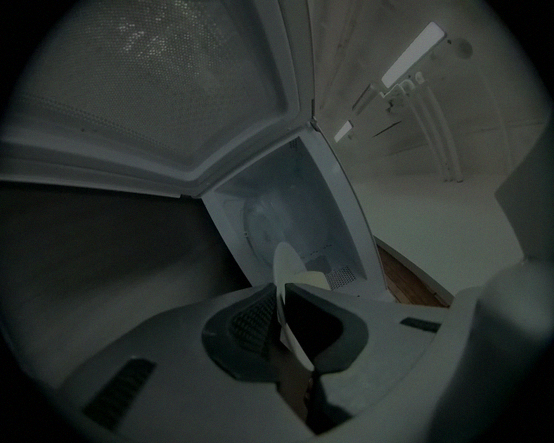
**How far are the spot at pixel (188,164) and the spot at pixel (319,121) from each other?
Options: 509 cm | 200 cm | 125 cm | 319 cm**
509 cm

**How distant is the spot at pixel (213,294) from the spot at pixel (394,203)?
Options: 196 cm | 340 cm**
196 cm

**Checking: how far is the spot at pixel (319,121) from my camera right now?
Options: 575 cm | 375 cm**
375 cm

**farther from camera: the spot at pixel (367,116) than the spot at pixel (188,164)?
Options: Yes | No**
Yes

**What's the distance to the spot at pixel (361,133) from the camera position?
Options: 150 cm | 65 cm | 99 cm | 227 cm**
227 cm

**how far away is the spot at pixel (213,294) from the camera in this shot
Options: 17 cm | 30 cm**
17 cm

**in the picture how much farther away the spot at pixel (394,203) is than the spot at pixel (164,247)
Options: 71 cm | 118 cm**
118 cm

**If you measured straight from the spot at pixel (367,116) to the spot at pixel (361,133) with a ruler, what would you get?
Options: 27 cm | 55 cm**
55 cm

